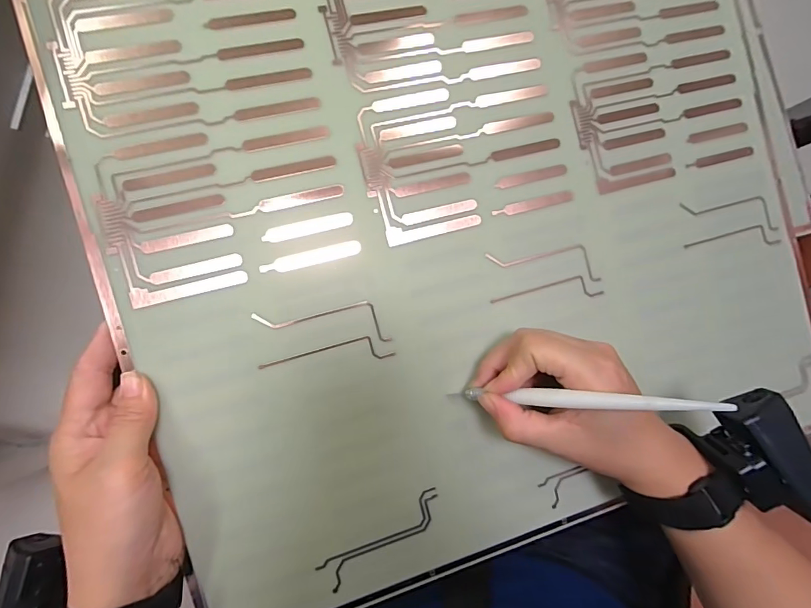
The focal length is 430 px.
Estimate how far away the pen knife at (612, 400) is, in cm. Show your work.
Edges: (466, 389), (736, 411)
Physical size across the view ≈ 15.2 cm
Size in pixels = √((736 - 466)² + (411 - 389)²) = 271 px
Depth = focal length × physical size / size in pixels = 430 × 15.2 / 271 = 24.1 cm
